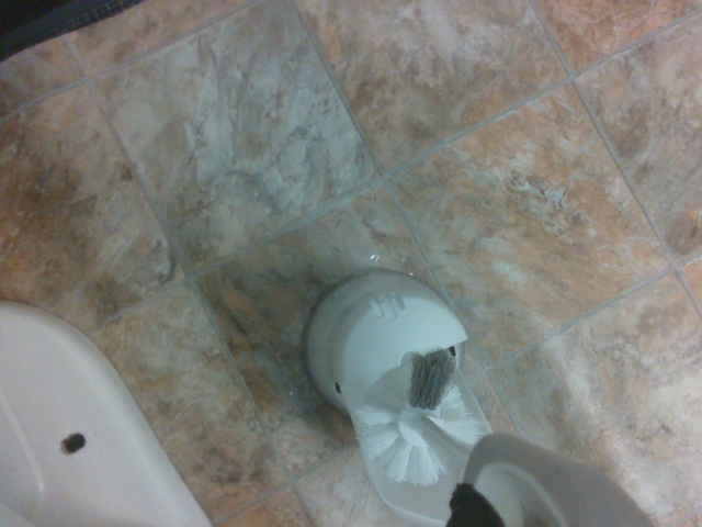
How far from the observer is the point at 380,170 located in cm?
61.4

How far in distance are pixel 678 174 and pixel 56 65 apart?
578 millimetres

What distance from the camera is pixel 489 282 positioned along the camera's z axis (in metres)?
0.610

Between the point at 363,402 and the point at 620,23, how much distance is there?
0.448m

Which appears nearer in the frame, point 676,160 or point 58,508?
point 58,508

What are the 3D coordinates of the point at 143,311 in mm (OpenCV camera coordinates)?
(-188, 49, 598)

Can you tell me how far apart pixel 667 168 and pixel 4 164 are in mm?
603

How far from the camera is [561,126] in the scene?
2.046ft

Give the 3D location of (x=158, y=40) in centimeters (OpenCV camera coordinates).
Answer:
(-17.8, -19.8, 61.3)

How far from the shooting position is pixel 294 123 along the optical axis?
615 mm

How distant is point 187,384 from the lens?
23.42 inches

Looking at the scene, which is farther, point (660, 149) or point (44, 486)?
point (660, 149)

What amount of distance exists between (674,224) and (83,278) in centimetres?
53.9

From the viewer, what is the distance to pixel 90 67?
1.995 feet

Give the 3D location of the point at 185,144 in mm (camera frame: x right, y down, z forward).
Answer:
(-153, -102, 610)

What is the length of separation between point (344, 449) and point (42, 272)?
0.312 meters

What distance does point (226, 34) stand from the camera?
2.023 feet

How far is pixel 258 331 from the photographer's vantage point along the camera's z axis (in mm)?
600

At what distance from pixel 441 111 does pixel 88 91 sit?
322 mm

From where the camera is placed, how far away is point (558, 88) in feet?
2.054
